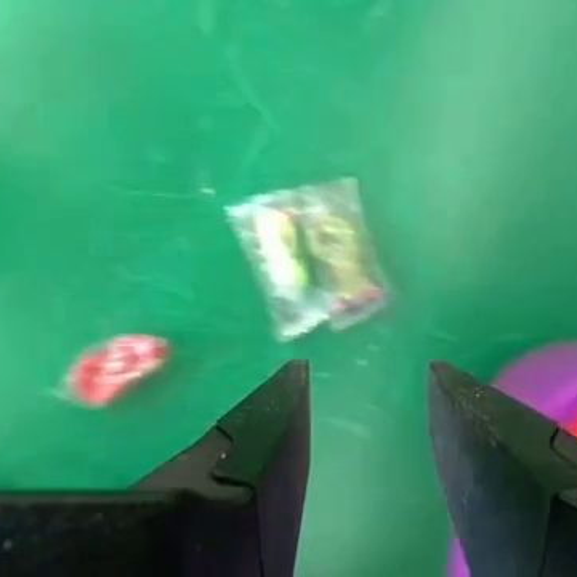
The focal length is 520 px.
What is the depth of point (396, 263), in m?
0.278
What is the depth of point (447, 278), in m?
0.277
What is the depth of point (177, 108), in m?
0.278
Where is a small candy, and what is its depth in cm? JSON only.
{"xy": [111, 367], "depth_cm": 27.7}
